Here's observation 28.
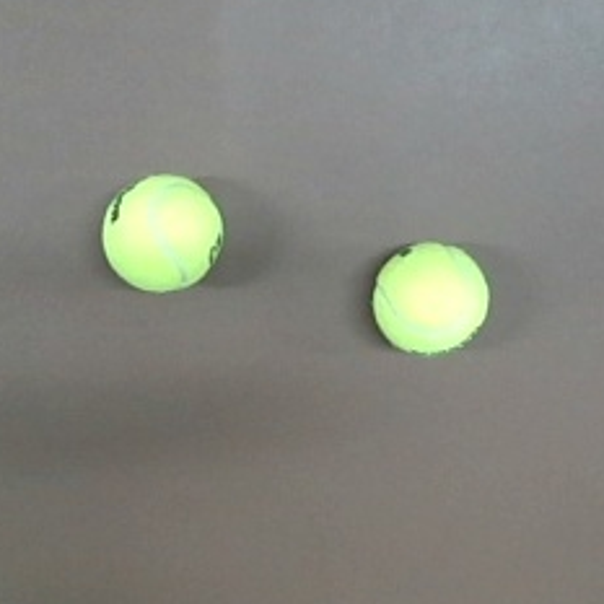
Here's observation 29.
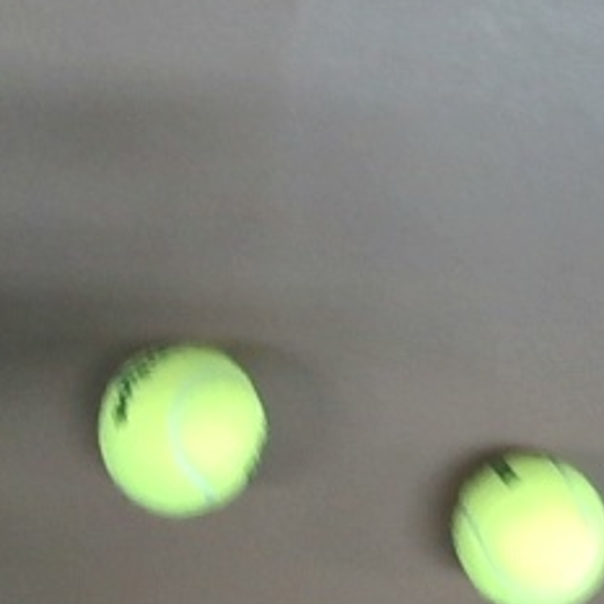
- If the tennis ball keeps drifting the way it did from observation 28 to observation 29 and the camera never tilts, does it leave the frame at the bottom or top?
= bottom
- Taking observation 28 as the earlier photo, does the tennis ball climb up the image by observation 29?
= no
